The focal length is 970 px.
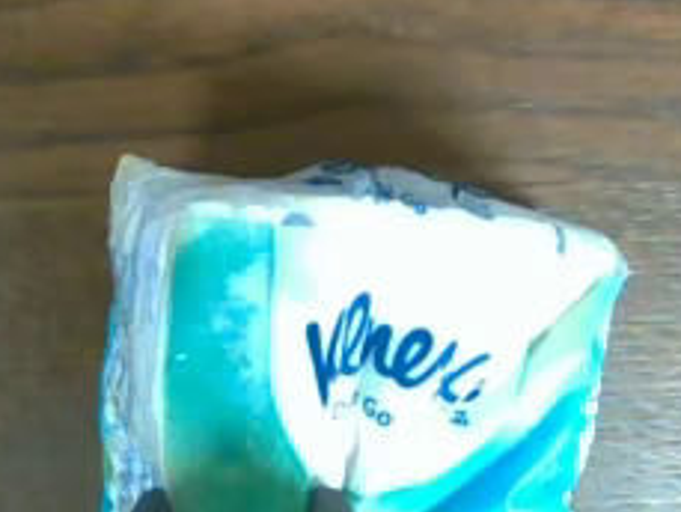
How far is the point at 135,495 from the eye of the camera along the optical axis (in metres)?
0.092

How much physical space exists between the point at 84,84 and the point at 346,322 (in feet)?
0.139

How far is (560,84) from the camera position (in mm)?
114

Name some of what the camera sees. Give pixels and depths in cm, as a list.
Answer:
- teal tissue pack [441,400]: 9.5 cm

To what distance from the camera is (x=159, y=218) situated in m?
0.087

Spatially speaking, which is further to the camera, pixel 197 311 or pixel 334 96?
pixel 334 96

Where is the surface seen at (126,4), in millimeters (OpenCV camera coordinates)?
(-24, -28, 106)

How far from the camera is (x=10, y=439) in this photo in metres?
0.112

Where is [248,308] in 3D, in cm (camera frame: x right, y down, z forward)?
(-0.8, 0.4, 8.5)

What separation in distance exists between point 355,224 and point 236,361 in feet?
0.054

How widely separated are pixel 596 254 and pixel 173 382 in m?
0.044

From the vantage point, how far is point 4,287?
0.109 m

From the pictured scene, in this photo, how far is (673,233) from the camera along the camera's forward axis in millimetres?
119

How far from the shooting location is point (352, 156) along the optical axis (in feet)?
0.368

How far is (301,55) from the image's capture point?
0.360 feet

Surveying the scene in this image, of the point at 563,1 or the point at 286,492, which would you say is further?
the point at 563,1

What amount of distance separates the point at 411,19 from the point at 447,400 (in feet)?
0.143
